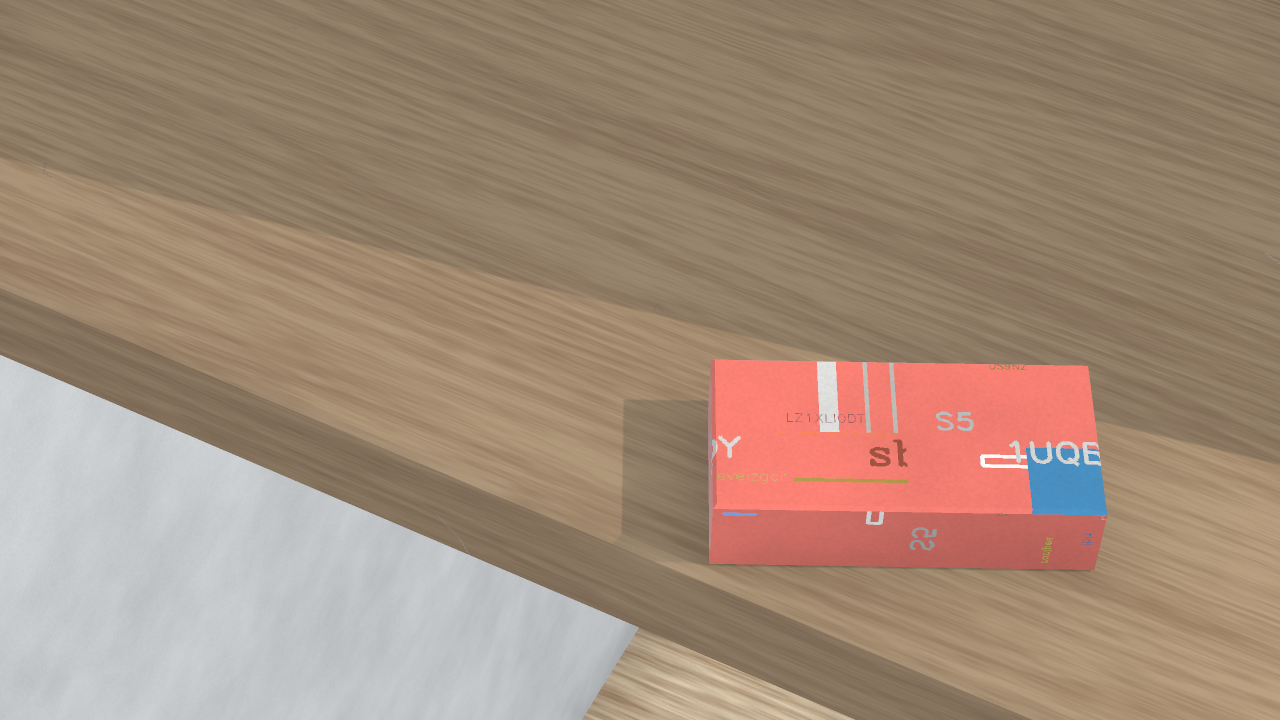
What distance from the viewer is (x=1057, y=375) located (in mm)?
582

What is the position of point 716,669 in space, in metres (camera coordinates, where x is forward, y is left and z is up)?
(1.535, -0.043, -0.173)

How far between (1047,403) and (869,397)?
1.47 inches

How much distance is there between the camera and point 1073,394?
22.80 inches

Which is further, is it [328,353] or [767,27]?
[767,27]

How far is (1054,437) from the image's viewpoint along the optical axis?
1.874ft

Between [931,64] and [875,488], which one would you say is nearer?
[875,488]

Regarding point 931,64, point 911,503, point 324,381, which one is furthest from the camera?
point 931,64

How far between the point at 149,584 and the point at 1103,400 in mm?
430

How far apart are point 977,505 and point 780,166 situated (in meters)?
0.12

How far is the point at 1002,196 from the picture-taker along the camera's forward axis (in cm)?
64.5

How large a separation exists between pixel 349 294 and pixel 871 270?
0.12 m

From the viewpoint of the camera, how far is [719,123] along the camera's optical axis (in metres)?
0.66

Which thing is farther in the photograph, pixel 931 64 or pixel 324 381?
pixel 931 64

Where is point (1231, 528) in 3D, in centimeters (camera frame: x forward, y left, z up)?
(58.2, -12.5, -3.6)

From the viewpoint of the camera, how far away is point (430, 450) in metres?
0.59

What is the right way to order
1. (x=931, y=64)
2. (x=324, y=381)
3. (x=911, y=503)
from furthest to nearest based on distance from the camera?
(x=931, y=64)
(x=324, y=381)
(x=911, y=503)

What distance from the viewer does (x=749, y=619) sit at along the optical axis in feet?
1.89

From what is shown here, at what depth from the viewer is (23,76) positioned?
665 millimetres

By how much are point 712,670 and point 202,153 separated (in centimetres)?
92.4

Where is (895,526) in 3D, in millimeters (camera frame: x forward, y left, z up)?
(563, -52, -34)

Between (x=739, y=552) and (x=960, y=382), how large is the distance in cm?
6.0

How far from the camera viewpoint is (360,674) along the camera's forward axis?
1.16 m
